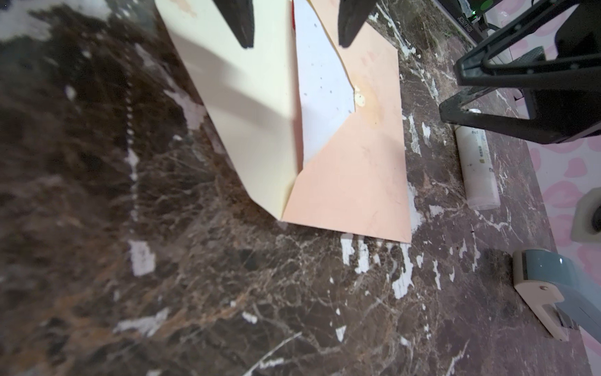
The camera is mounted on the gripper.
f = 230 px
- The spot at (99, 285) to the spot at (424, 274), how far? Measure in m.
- 0.184 m
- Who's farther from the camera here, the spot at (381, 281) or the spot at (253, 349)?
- The spot at (381, 281)
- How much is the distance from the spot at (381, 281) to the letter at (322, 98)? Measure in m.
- 0.110 m
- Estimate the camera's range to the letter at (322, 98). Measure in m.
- 0.139 m
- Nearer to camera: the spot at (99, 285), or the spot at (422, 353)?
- The spot at (99, 285)
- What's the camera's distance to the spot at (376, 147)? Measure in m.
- 0.163 m
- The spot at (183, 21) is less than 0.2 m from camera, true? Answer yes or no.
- Yes
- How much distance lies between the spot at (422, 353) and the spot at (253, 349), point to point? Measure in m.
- 0.119 m
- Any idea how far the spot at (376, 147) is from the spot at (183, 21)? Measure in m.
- 0.129 m
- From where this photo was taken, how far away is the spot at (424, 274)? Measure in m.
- 0.169 m
